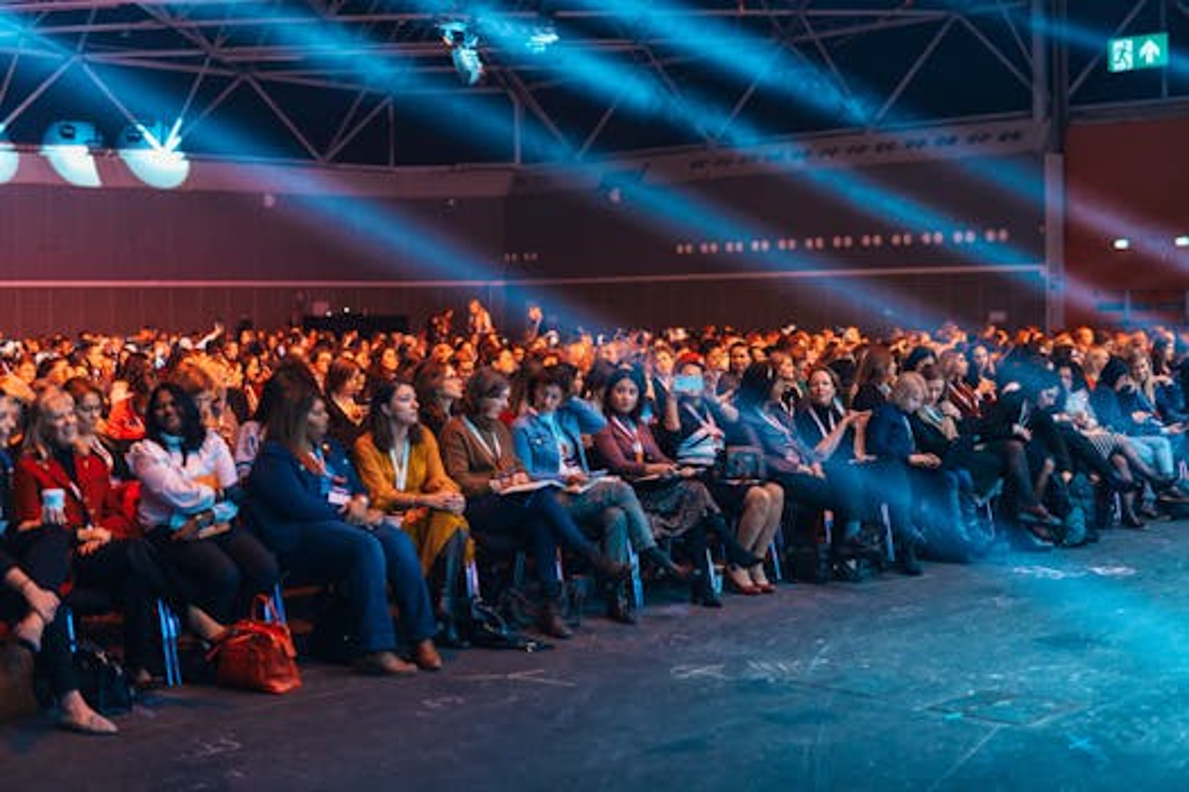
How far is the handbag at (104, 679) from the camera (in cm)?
547.7
